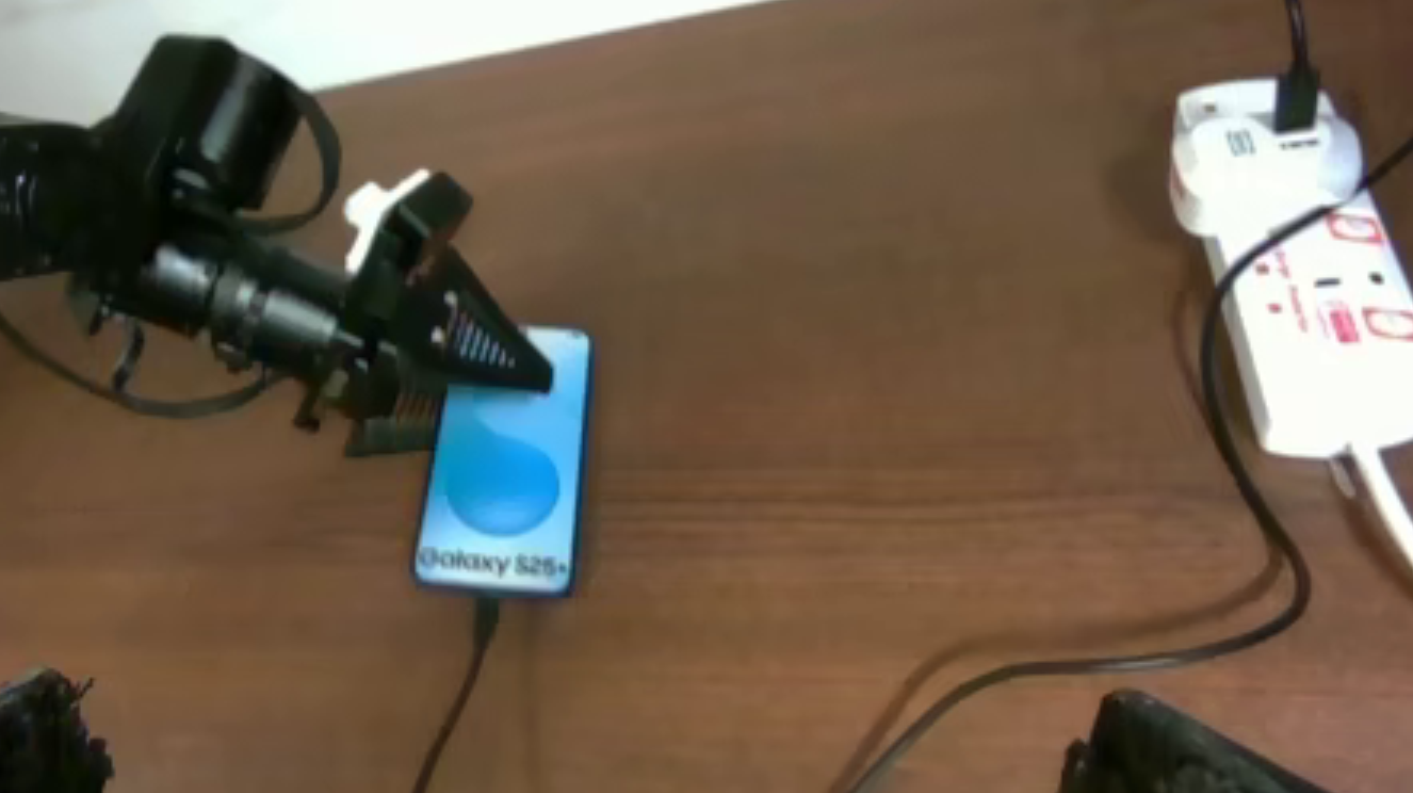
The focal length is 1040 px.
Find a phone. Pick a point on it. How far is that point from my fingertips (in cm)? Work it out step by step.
Where the fingertips would meet: at (589, 732), depth ~ 9.5 cm
Phone: at (497, 541), depth ~ 48.8 cm
Ahead = object depth - fingertip depth = 48.8 - 9.5 = 39.3 cm
Right of the fingertips ~ -4.4 cm
Down from the fingertips ~ 5.4 cm
Distance = sqrt(ahead**2 + right**2 + down**2) = sqrt(39.3**2 + (-4.4)**2 + 5.4**2) = 39.9 cm
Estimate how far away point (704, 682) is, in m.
0.435
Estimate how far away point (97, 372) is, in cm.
69.9
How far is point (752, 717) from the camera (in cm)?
42.0
